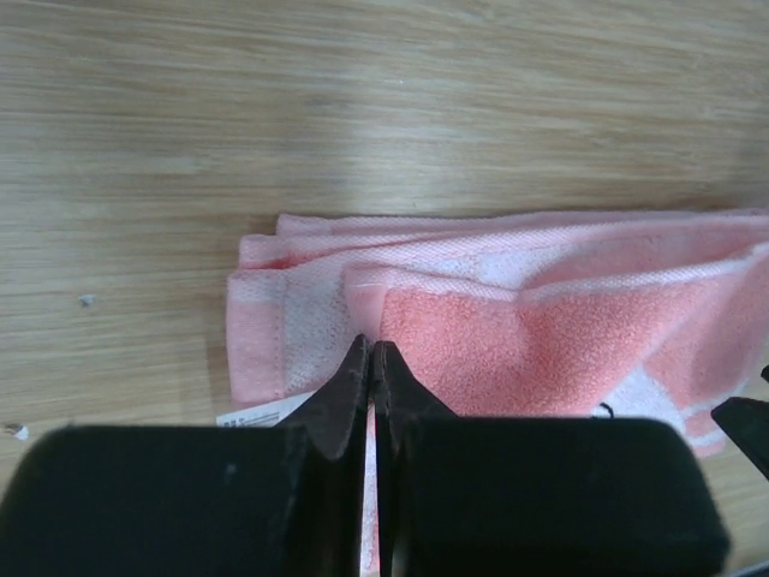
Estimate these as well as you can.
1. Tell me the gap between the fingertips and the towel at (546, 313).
0.064 m
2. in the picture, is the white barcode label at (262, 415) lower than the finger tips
yes
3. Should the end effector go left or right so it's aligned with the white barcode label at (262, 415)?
left
